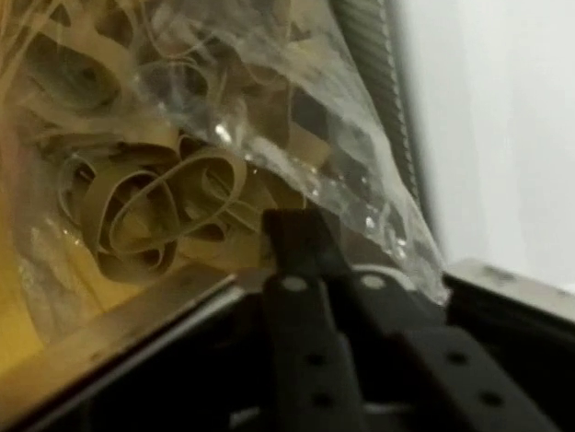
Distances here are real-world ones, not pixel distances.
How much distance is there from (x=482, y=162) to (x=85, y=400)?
0.22 meters

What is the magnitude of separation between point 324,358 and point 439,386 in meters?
0.02

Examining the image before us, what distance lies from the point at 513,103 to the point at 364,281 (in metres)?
0.17

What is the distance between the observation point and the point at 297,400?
0.294 ft

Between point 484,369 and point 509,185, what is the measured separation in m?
0.20

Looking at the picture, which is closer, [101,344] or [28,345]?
[101,344]

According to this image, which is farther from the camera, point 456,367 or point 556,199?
point 556,199

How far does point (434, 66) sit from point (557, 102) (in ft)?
0.21

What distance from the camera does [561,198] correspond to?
1.017 feet

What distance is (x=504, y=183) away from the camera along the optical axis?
291 millimetres

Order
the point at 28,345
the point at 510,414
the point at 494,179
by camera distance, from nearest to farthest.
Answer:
the point at 510,414
the point at 494,179
the point at 28,345

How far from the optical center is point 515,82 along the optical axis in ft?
0.87

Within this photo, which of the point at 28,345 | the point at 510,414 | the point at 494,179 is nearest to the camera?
the point at 510,414

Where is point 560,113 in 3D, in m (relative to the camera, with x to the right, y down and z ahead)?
(0.106, -0.041, 0.284)

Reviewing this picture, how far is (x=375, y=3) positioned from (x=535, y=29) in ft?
0.21

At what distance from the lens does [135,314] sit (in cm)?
11.5

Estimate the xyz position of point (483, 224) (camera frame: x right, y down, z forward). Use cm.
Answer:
(8.0, 0.3, 29.7)

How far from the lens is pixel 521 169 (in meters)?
0.29

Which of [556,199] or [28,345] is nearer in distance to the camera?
[556,199]

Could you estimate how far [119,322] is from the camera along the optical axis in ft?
0.37

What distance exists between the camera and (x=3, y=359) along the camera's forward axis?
46.5 centimetres

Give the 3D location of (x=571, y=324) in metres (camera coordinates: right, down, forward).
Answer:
(0.046, 0.018, 0.120)

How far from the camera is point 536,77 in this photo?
27.0cm
